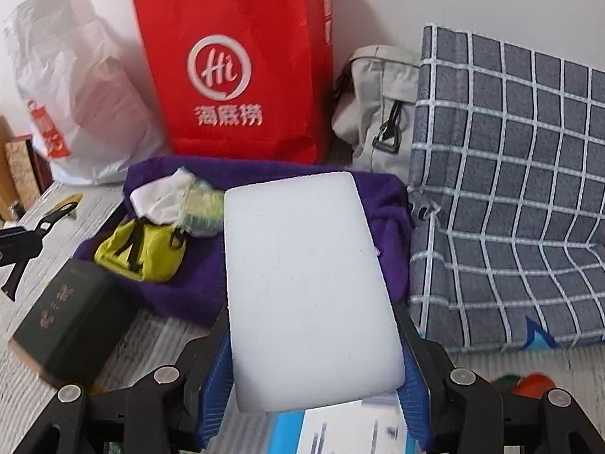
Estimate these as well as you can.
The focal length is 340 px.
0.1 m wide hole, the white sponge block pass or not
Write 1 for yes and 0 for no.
1
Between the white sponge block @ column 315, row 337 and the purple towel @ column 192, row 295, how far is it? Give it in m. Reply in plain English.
They're about 0.214 m apart.
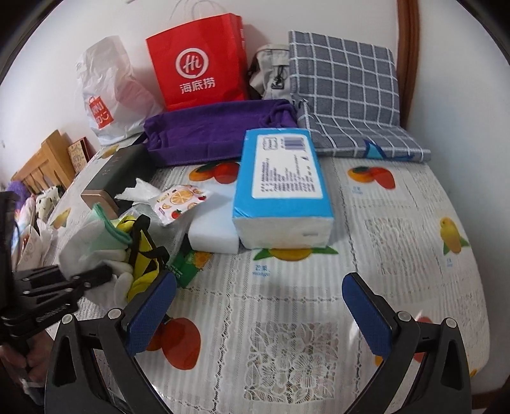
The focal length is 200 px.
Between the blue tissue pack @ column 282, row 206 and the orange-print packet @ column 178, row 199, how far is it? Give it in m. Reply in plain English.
They're about 0.115 m apart.
